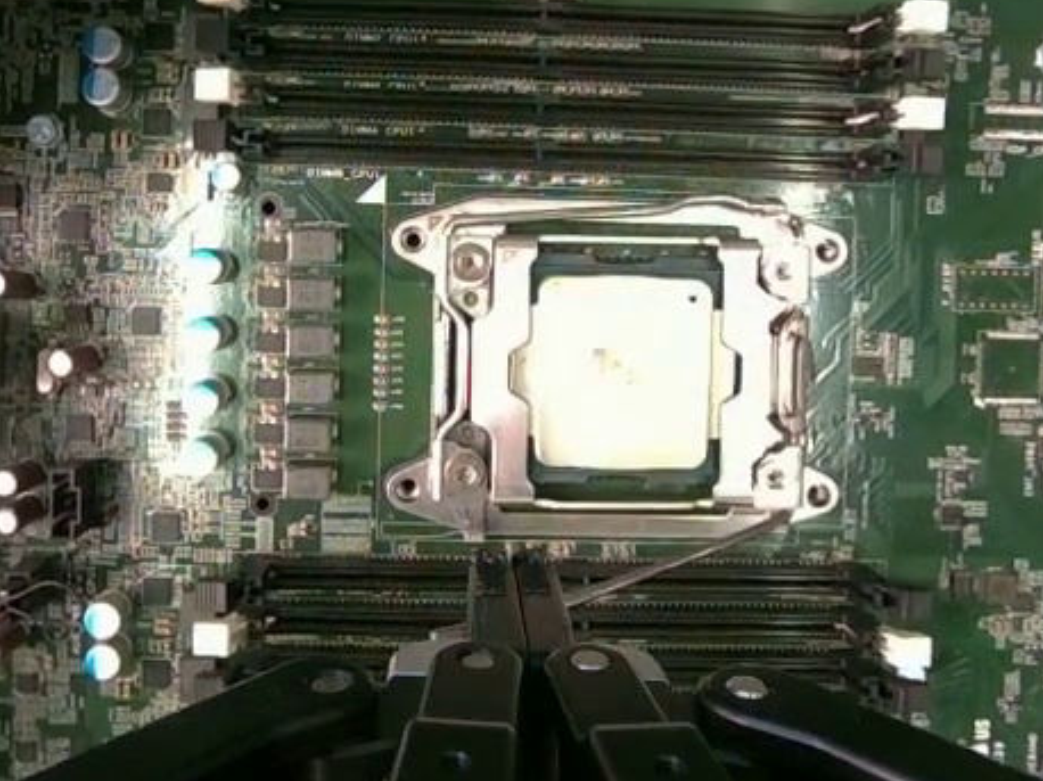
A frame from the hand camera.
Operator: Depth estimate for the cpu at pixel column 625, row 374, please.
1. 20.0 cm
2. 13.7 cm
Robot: 1
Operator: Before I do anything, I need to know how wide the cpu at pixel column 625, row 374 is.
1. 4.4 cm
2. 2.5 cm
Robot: 1
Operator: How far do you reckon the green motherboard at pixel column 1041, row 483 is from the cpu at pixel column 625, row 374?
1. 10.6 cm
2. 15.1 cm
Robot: 1
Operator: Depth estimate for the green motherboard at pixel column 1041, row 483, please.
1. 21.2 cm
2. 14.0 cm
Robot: 1
